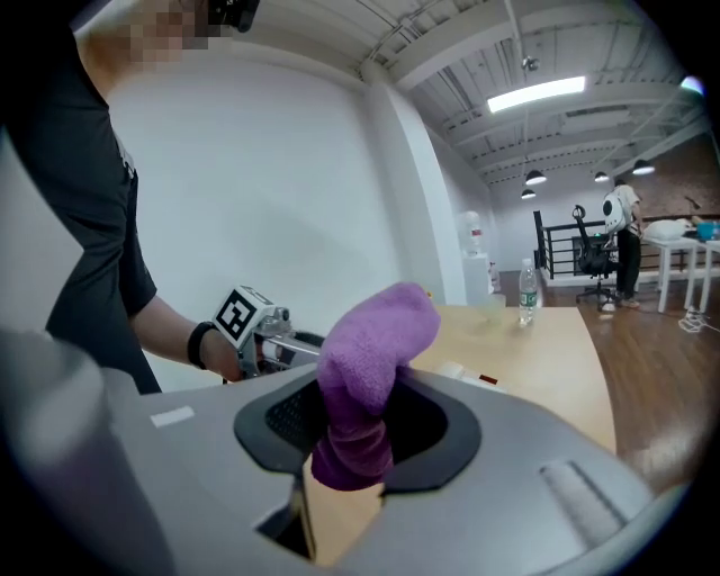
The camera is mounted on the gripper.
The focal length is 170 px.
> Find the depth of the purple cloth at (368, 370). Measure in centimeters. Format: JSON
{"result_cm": 7.4}
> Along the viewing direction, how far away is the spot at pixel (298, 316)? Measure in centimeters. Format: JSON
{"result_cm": 77.0}
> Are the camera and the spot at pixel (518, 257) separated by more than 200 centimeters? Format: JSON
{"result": true}
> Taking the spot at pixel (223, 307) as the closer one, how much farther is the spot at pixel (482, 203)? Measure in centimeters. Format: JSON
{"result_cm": 342.8}
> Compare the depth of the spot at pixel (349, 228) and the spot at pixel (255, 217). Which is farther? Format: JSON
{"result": "spot at pixel (349, 228)"}
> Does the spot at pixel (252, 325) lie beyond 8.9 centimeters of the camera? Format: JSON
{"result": true}
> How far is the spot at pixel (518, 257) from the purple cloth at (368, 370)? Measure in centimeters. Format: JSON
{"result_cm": 633.3}
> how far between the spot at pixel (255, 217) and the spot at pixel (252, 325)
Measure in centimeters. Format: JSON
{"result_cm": 67.6}
